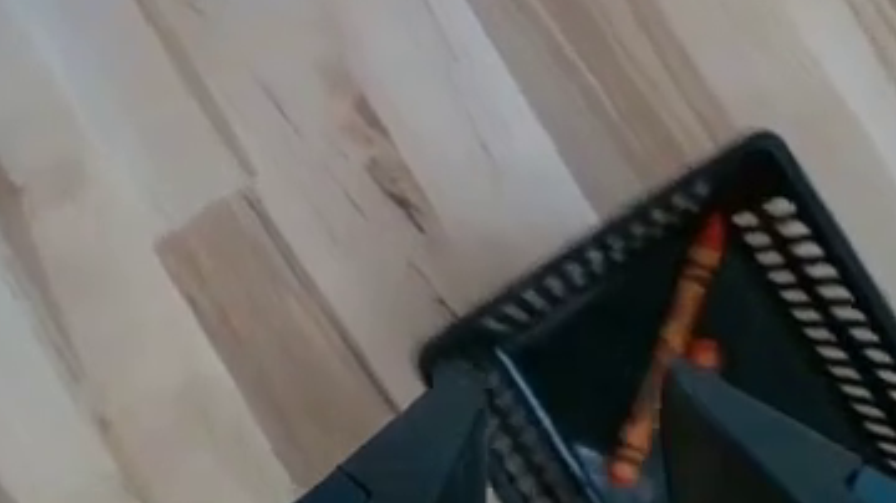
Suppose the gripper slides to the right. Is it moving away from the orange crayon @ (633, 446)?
no
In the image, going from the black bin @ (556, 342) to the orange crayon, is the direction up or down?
down
